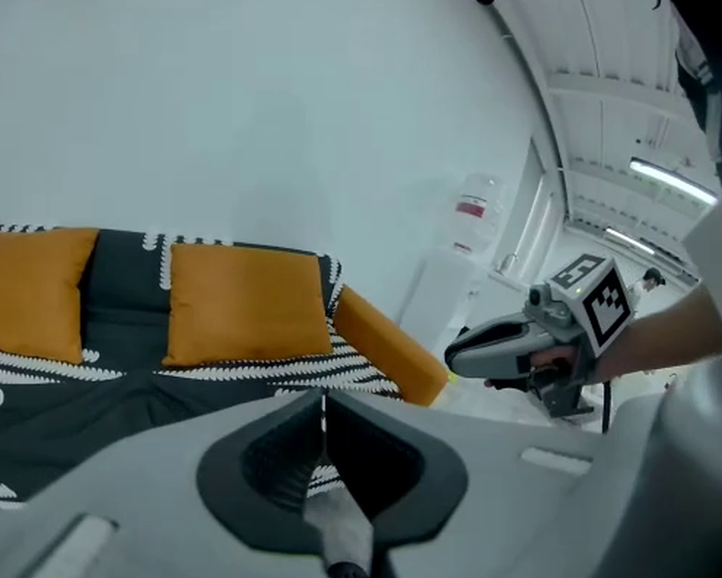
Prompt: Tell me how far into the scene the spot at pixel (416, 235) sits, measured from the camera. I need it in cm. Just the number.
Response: 134.7

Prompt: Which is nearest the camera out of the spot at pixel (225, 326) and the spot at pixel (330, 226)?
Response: spot at pixel (225, 326)

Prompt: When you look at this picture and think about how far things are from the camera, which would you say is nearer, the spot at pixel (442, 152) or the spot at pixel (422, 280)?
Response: spot at pixel (442, 152)

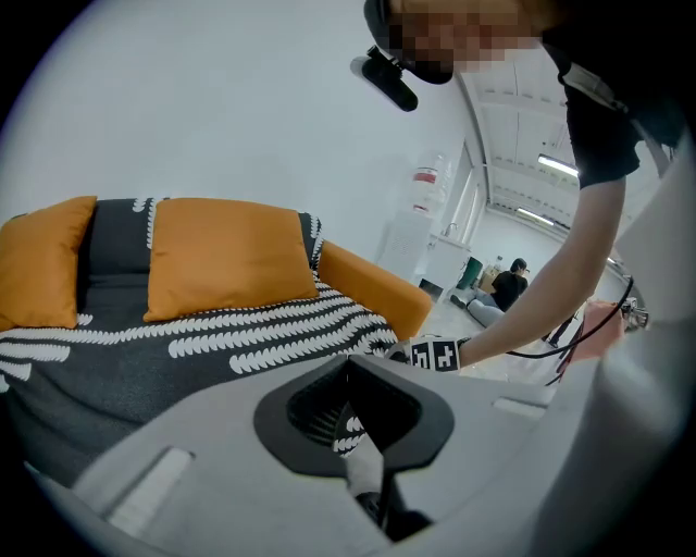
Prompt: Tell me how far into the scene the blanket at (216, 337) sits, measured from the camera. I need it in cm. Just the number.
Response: 30.4

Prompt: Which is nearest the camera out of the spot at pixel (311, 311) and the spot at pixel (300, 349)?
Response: spot at pixel (300, 349)

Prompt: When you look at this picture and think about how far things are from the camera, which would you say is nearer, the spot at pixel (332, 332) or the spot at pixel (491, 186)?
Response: spot at pixel (332, 332)

